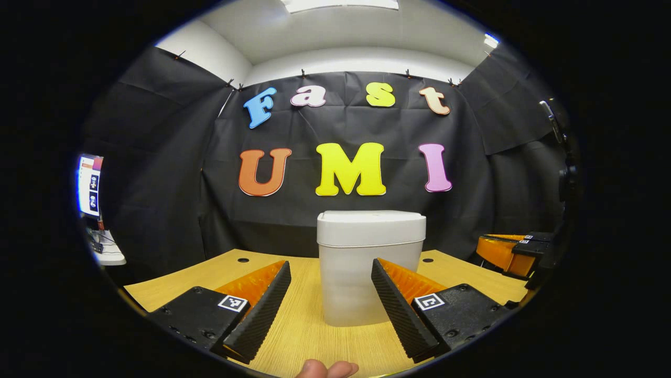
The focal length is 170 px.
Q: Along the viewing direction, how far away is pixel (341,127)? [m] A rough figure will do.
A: 0.83 metres
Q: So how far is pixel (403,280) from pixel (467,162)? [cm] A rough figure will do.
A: 92 centimetres
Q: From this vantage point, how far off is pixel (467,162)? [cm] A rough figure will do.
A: 68 centimetres
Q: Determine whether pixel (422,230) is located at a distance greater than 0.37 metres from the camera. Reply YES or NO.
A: NO
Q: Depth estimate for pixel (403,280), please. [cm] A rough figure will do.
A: 10 centimetres
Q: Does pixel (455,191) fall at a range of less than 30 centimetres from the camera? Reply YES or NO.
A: NO
